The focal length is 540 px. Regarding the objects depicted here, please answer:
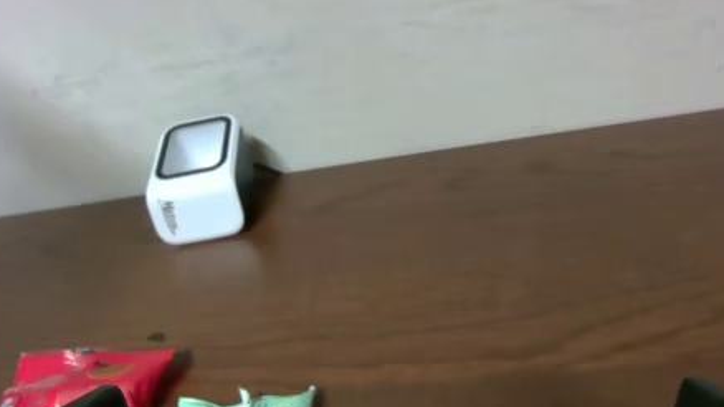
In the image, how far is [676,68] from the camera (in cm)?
54.1

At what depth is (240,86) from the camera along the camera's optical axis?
600 millimetres

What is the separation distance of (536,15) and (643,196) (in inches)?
8.36

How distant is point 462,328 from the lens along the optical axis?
34.6 centimetres

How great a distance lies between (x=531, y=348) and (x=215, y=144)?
0.366m

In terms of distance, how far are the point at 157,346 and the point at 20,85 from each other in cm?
39.7

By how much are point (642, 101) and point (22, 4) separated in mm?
654

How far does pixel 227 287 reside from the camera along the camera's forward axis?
45.2 centimetres

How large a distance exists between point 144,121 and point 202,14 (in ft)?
0.479

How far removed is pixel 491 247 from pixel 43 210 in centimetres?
58.0

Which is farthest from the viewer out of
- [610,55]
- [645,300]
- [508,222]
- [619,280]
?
[610,55]

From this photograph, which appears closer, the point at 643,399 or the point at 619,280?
the point at 643,399

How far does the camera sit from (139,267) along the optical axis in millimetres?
514

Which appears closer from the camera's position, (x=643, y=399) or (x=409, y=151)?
(x=643, y=399)

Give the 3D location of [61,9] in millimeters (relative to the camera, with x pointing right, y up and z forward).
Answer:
(-307, 199, 579)

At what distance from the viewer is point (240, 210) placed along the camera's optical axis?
515 mm

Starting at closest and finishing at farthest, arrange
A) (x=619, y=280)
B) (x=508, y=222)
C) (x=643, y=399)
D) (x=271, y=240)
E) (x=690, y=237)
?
(x=643, y=399)
(x=619, y=280)
(x=690, y=237)
(x=508, y=222)
(x=271, y=240)

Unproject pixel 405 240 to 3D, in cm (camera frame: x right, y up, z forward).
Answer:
(3.8, -3.2, 45.6)

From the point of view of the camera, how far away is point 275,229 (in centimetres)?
52.5

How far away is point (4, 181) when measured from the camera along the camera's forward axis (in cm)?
68.9

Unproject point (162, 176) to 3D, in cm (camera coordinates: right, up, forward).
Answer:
(-18.9, 2.5, 52.6)

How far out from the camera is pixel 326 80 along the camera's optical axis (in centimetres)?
58.6

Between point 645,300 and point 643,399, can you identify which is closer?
point 643,399
